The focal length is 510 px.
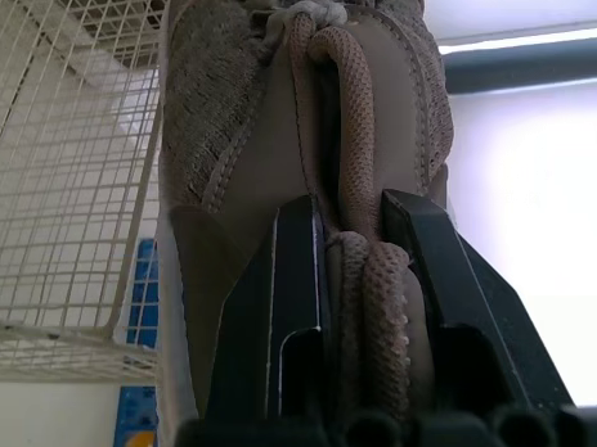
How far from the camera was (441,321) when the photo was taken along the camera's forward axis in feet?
0.206

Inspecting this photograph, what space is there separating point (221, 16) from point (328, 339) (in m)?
0.094

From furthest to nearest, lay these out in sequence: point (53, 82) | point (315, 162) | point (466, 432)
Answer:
1. point (53, 82)
2. point (315, 162)
3. point (466, 432)

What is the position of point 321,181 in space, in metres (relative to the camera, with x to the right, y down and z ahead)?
(0.005, -0.008, 0.101)

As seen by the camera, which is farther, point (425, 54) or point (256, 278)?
point (425, 54)

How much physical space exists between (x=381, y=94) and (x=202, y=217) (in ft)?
0.151

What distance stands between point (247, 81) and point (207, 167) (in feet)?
0.073

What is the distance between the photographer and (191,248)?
0.106 metres

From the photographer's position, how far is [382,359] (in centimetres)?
6.4

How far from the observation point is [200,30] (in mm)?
127

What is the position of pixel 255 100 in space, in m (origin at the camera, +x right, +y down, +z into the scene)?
(-0.010, -0.027, 0.111)

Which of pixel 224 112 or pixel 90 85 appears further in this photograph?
pixel 90 85

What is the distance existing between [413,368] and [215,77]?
83 millimetres

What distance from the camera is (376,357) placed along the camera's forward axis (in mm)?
65

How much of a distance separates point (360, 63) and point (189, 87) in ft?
0.145

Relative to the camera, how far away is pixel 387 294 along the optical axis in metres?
0.068

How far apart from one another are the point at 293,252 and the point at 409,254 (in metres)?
0.018

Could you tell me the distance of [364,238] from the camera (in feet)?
0.271

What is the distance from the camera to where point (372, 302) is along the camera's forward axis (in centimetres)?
6.8

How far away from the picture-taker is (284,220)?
0.086 m

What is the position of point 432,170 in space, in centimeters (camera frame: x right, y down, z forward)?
(2.9, -1.2, 10.8)

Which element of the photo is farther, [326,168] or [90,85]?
[90,85]

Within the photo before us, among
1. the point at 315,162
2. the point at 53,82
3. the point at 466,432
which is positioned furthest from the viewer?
the point at 53,82
